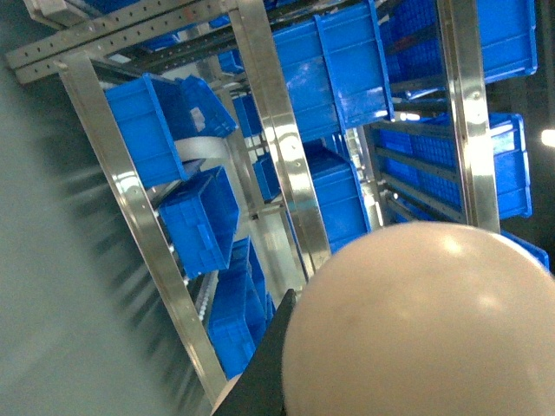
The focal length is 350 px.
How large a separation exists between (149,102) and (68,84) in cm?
24.0

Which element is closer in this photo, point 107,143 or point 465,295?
point 465,295

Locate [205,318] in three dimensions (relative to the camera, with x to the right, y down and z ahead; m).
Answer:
(-0.356, 0.446, 1.524)

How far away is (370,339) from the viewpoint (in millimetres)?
63

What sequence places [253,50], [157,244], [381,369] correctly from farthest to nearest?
[157,244] > [253,50] > [381,369]

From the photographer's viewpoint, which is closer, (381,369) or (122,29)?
(381,369)

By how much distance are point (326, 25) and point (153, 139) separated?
0.655 metres

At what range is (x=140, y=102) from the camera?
111.6 centimetres

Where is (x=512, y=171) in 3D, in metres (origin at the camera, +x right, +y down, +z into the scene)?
(0.718, -0.147, 1.090)

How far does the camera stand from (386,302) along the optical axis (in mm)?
65

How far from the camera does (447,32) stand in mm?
958

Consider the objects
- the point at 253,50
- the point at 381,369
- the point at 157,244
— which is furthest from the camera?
the point at 157,244

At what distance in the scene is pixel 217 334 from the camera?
4.683ft

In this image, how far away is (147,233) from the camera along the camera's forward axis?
1.221m

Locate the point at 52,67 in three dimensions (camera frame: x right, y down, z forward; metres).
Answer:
(-0.815, -0.526, 1.195)

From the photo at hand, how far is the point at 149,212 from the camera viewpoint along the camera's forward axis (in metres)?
1.199

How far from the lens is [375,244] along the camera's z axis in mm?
75

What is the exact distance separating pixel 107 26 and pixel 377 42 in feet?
2.834

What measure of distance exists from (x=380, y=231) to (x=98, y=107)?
4.018 ft

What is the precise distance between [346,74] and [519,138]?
0.598 meters

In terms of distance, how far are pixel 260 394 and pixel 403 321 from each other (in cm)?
3.1

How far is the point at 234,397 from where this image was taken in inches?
2.70

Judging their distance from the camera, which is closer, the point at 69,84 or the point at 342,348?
the point at 342,348
